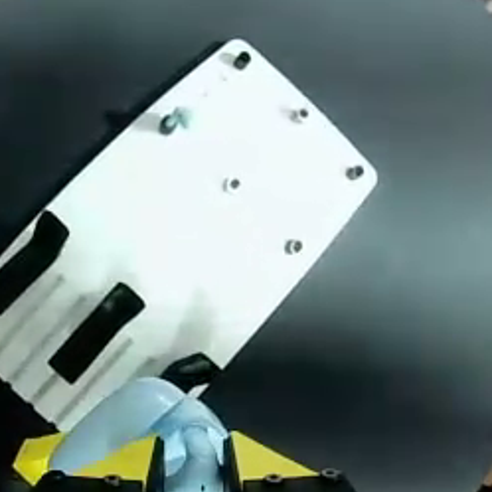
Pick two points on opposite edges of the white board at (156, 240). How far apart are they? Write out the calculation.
Physical size: about 15.8 cm
Edge pixels: (85, 169), (251, 335)
Size in the image = sqrt((251 - 85)^2 + (335 - 169)^2) = 235 px
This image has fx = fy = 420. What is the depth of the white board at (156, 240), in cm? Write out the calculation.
Depth = focal length * physical size / size in the image = 420 * 15.8 / 235 = 28.2 cm
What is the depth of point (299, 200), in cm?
29.2
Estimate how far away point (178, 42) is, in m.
0.282
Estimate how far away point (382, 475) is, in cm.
31.6
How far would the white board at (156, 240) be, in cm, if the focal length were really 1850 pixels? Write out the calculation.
Depth = focal length * physical size / size in the image = 1850 * 15.8 / 235 = 124.4 cm
